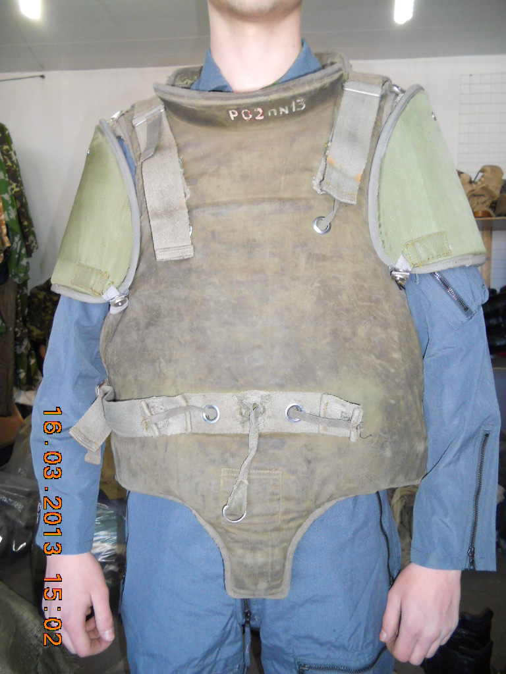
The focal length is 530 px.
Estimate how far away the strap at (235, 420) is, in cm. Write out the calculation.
Edges: (70, 435), (362, 409)
Real size ≈ 37.0 cm
Size in pixels = √((362 - 70)² + (435 - 409)²) = 293 px
Depth = focal length × real size / size in pixels = 530 × 37.0 / 293 = 66.9 cm
